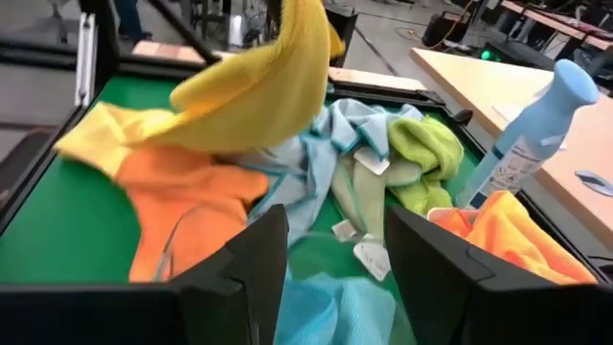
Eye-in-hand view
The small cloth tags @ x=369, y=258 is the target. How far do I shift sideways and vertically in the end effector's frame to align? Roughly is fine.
Right: 7 centimetres, down: 18 centimetres

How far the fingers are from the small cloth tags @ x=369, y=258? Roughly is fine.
Approximately 30 centimetres

